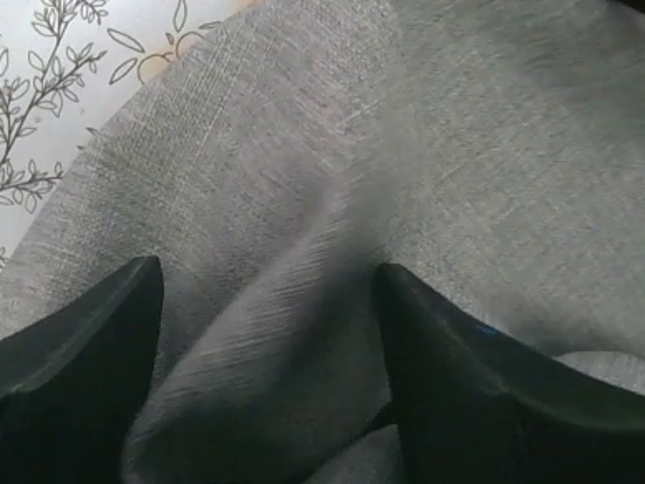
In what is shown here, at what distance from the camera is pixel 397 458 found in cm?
15.1

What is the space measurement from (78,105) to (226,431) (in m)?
0.09

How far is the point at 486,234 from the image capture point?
190 mm

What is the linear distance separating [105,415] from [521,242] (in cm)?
13.2

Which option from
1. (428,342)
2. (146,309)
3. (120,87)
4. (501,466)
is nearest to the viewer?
(501,466)

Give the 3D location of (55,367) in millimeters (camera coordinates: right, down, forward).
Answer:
(-35, 16, 83)

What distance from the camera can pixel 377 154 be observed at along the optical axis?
0.14m

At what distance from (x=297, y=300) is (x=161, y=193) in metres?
0.04

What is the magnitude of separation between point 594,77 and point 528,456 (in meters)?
0.14

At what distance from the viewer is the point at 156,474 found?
14.2 centimetres

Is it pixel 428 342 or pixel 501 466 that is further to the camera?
pixel 428 342

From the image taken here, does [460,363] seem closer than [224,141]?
Yes

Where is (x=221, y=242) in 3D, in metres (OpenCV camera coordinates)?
(-0.023, 0.000, 0.150)

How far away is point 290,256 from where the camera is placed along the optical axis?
0.473 feet

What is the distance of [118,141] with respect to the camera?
0.484ft

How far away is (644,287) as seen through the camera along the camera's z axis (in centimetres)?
21.0

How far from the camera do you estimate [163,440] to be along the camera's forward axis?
14.1cm

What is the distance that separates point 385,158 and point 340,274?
28 mm

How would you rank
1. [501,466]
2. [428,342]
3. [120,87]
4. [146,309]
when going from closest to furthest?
[501,466] → [428,342] → [146,309] → [120,87]

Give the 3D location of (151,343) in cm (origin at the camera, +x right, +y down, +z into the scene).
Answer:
(-3.7, 2.2, 13.8)

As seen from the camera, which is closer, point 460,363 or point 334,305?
point 460,363

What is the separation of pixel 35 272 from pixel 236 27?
7.5cm

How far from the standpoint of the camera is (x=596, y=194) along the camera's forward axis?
19.5cm
